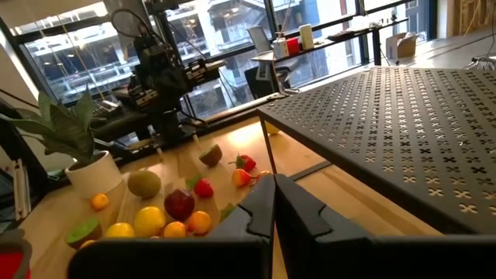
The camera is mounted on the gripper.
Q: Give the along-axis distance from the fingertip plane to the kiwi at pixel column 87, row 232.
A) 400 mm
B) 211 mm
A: B)
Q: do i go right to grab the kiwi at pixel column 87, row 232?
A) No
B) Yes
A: A)
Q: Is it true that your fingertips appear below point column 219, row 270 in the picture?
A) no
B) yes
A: A)
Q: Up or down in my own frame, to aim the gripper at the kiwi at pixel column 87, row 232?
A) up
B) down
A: B)
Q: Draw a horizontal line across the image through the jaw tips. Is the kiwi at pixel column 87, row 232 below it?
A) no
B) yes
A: B)
